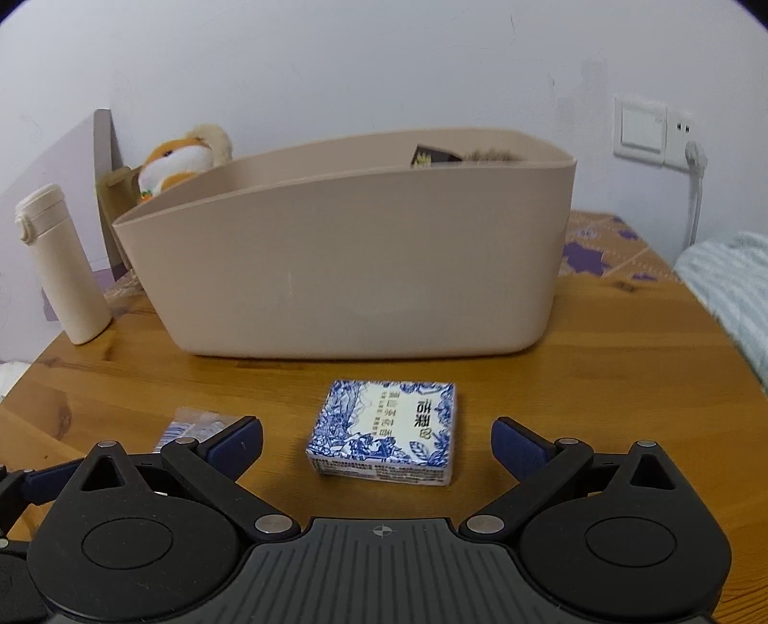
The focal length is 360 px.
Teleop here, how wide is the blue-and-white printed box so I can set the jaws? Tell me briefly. Close to 6.4 centimetres.
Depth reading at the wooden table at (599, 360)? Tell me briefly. Roughly 20.0 centimetres from the viewpoint.
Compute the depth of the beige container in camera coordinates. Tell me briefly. The beige container sits about 17.2 centimetres away.
